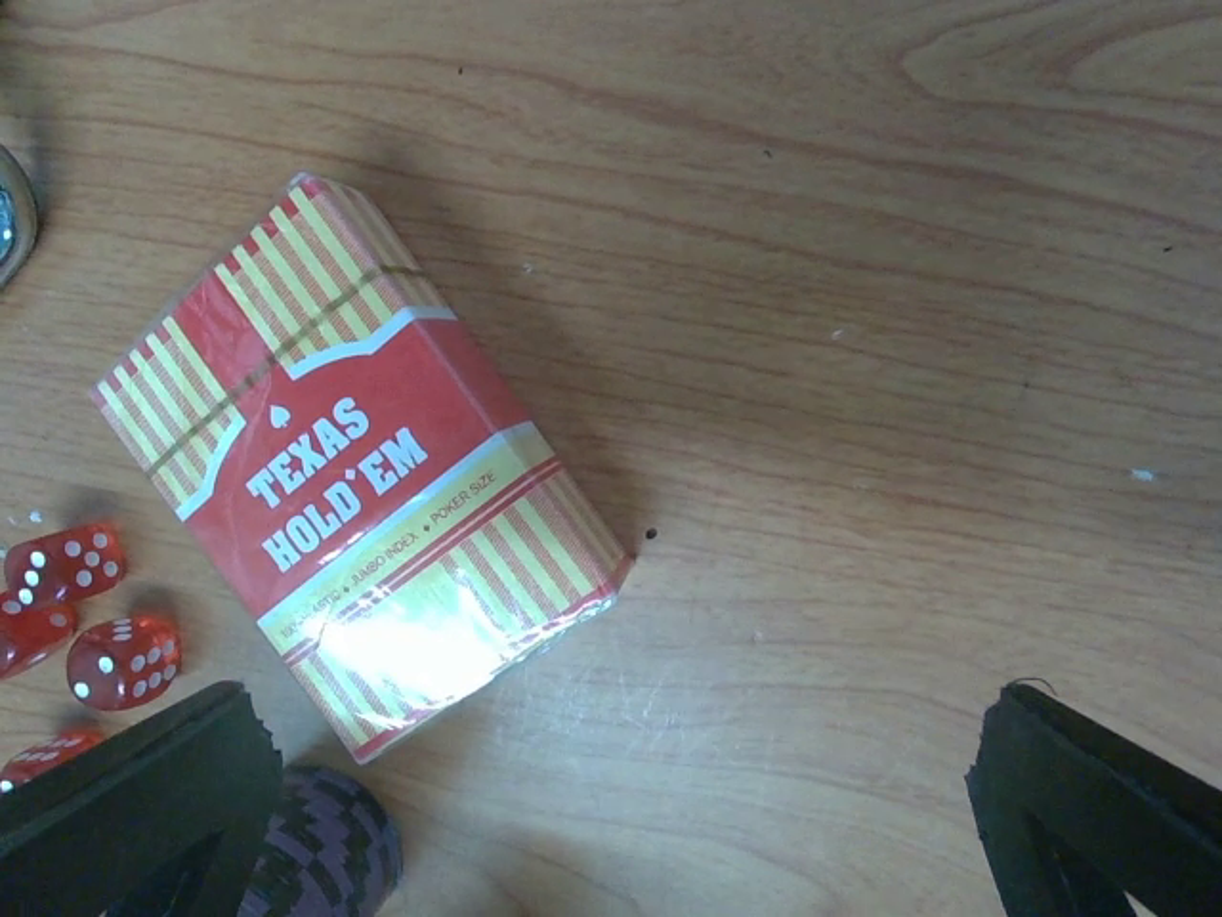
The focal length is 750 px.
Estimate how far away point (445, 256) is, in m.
0.146
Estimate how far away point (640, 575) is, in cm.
14.8
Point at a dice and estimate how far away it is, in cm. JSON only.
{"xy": [115, 660], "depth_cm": 15.9}
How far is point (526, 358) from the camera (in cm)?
14.6
